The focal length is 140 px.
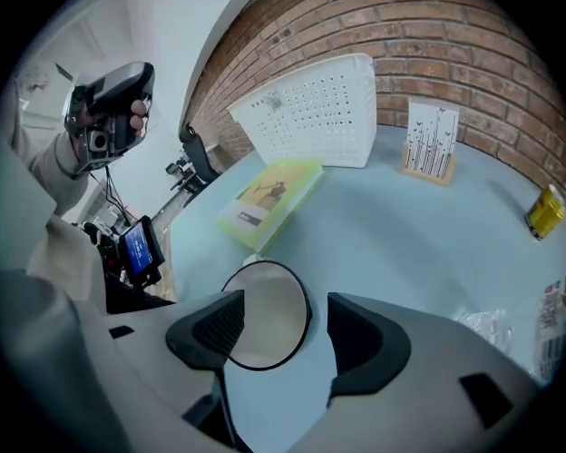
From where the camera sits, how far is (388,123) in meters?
0.349

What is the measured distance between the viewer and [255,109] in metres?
0.267

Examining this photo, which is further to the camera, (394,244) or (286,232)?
(286,232)

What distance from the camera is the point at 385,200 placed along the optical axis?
20.3cm

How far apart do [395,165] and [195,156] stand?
67.55 inches

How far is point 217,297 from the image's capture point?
0.246 feet

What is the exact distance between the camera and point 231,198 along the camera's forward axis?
0.400m

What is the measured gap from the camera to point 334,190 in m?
0.261

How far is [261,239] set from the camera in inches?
8.72

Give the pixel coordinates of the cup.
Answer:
[265, 304]

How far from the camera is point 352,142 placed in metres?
0.229

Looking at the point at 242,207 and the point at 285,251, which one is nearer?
the point at 285,251

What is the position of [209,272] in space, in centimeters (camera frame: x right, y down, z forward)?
(-15.0, 9.4, 25.0)

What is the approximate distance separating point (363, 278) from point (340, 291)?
0.111 feet

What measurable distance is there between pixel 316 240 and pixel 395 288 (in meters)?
0.128

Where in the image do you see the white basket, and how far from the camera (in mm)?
(308,115), 225 mm

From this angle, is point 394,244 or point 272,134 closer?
point 394,244

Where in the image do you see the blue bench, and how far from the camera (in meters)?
(400, 228), 0.166 meters

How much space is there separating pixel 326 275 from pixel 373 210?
0.134 meters

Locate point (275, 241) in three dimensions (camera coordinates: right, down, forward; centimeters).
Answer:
(-1.3, 2.7, 23.8)

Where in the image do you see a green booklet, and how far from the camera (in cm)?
[268, 201], 26.5 cm
